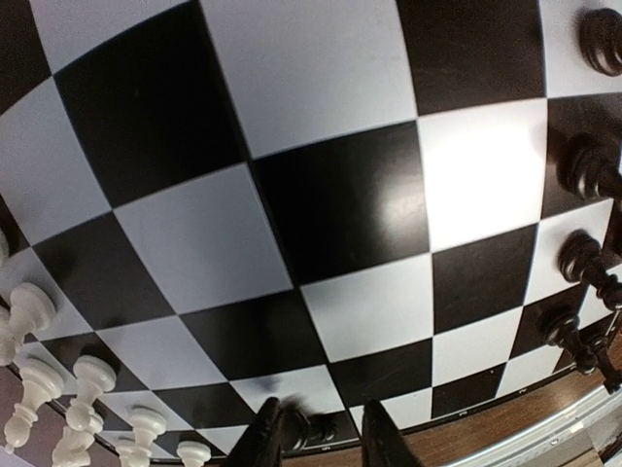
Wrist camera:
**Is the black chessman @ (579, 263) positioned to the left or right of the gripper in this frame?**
right

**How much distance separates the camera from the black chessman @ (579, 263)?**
7.3 centimeters

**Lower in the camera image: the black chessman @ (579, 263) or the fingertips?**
the fingertips

